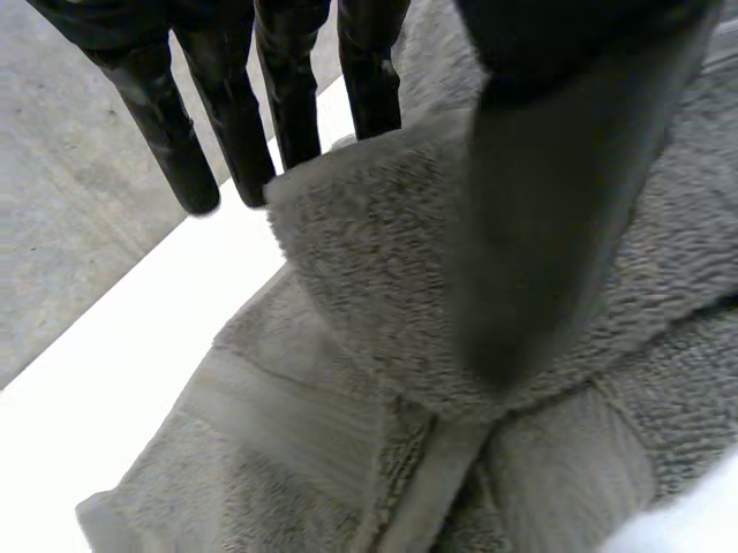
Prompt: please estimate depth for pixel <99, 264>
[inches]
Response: 21.5 in

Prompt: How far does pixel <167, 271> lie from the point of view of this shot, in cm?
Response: 50.1 cm

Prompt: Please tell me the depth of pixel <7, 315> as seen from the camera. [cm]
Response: 48.5 cm

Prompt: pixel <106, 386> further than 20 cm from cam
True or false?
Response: True

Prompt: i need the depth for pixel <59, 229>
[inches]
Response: 20.3 in

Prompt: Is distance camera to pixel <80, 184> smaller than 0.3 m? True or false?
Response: False

